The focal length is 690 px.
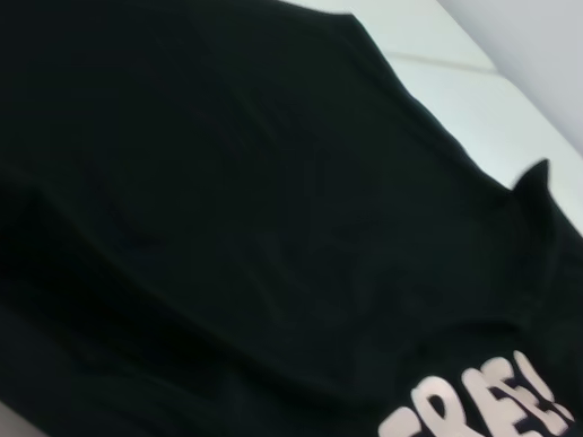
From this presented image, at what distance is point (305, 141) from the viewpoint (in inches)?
17.64

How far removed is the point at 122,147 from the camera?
345mm

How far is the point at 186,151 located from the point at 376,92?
0.790 feet

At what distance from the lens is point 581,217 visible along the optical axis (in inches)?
28.16

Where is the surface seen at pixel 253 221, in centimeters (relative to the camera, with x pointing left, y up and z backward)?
(2.0, -0.2, -36.7)

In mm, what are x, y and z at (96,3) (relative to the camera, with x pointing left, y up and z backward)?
(117, 129, -416)

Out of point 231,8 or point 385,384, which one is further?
point 231,8

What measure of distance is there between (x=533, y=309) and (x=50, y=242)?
31.6cm

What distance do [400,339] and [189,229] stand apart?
125mm

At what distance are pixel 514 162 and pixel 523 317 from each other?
300 millimetres

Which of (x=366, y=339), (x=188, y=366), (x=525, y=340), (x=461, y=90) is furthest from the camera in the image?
(x=461, y=90)

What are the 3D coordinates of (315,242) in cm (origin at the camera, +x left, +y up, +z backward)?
(-1.4, -1.3, -38.5)

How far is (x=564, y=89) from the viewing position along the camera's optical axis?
34.98 inches

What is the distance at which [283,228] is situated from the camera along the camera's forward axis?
37.7 cm

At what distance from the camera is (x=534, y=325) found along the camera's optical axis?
0.443 meters

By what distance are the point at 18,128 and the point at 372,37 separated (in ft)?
1.523

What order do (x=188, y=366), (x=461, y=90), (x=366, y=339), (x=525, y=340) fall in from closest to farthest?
(x=188, y=366)
(x=366, y=339)
(x=525, y=340)
(x=461, y=90)

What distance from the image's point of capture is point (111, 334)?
263 millimetres

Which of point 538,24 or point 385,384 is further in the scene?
point 538,24

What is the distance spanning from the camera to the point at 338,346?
1.086ft

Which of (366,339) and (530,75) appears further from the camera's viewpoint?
(530,75)

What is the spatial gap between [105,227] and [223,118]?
0.135 meters

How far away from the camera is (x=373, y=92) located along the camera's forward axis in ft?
1.852
